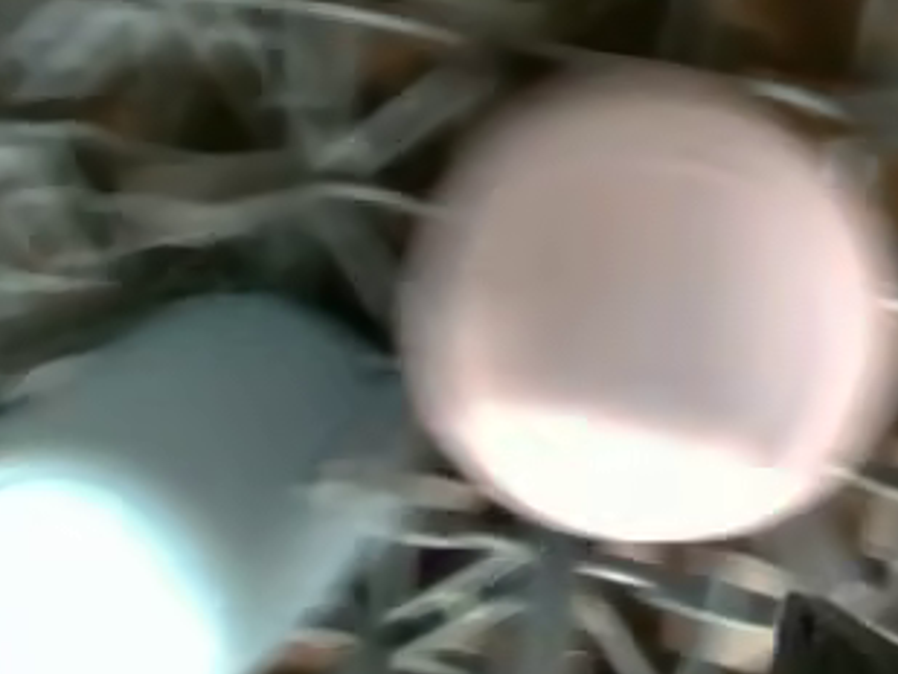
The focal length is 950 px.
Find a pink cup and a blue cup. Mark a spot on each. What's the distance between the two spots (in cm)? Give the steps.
Pink cup: pixel (652, 294), depth ≈ 11.3 cm
Blue cup: pixel (126, 556), depth ≈ 13.8 cm
Offset in the image plane ≈ 8.0 cm
Depth offset = 13.8 - 11.3 = 2.5 cm
Straight-line distance = √(offset in the image plane² + depth offset²) = √(8.0² + 2.5²) = 8.4 cm
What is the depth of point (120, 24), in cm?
21.9
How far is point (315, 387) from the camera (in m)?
0.19
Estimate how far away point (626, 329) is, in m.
0.12
